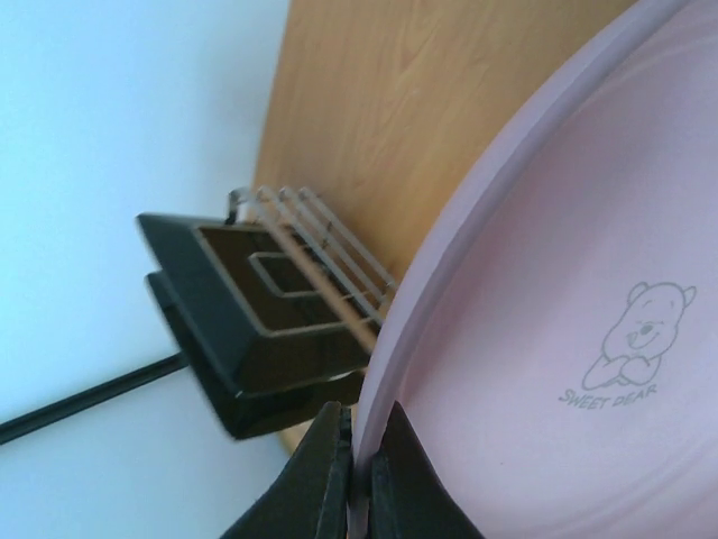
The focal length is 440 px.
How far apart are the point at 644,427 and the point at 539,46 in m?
0.263

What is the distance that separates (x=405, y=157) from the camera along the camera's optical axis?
0.429 m

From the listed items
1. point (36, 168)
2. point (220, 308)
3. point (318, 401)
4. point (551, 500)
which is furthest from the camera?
point (36, 168)

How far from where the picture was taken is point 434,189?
412mm

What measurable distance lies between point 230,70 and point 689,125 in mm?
524

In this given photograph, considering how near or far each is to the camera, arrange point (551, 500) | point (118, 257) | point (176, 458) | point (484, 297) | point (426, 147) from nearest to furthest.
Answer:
point (484, 297), point (551, 500), point (426, 147), point (118, 257), point (176, 458)

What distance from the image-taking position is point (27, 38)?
1.264 ft

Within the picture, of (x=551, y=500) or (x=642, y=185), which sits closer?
(x=642, y=185)

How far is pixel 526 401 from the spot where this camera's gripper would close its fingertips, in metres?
0.051

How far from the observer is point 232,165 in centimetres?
64.4

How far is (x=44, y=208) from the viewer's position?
518 mm

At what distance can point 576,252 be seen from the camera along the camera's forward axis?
0.106 metres

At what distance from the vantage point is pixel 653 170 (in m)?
0.102

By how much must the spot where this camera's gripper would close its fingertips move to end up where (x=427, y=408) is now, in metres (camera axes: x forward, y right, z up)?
(0.012, 0.016, -0.002)

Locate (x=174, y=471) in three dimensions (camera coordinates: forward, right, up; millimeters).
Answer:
(869, -368, -406)

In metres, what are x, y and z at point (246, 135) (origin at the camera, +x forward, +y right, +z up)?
(0.615, -0.158, 0.185)

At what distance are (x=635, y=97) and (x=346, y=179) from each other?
431mm

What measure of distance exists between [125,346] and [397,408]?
2.943 ft

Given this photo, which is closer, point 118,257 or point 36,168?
point 36,168

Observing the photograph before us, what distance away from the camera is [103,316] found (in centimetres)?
73.6

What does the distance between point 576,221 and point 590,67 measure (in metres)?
0.049

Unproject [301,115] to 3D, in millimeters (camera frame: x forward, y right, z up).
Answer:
(543, -71, 188)

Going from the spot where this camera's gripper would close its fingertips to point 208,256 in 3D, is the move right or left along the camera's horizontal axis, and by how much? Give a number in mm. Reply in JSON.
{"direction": "left", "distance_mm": 132}

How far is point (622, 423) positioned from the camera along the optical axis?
13.9 cm

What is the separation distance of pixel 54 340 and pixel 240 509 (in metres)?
0.473

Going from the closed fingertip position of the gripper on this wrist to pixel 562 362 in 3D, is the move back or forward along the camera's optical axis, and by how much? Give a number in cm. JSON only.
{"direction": "forward", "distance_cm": 2.3}
